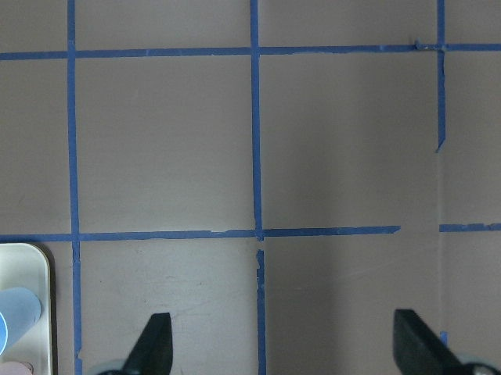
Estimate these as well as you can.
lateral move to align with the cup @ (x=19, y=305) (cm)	29.1 left
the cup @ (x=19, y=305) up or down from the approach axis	down
